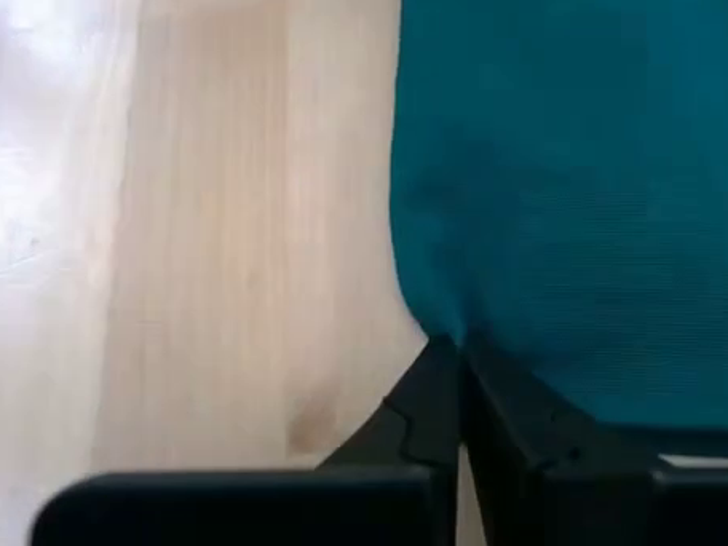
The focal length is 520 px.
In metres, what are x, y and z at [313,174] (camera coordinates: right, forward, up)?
(-0.012, 0.126, 0.023)

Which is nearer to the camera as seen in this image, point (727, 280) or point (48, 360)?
point (727, 280)

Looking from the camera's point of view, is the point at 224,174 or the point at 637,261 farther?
the point at 224,174

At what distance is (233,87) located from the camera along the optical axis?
13.9 cm

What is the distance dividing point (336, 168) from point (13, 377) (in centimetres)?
8.8

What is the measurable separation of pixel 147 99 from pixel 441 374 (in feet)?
0.36

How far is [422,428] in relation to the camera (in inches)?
2.60

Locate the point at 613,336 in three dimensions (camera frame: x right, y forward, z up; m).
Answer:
(0.054, 0.107, -0.014)

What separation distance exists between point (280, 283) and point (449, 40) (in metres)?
0.07

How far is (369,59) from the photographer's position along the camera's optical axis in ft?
0.44

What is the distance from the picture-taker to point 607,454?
0.06m

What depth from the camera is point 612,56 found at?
0.12 metres

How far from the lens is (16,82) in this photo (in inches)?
6.11

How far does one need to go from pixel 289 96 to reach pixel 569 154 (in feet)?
0.23

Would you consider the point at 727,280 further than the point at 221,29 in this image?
No

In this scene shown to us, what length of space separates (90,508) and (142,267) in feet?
0.32

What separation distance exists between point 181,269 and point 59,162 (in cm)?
4.9

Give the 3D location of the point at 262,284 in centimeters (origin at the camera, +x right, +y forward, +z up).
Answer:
(-2.3, 12.0, -0.3)

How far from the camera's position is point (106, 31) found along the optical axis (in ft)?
0.51

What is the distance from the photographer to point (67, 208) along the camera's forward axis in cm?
13.8

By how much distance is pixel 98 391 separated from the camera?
0.395ft
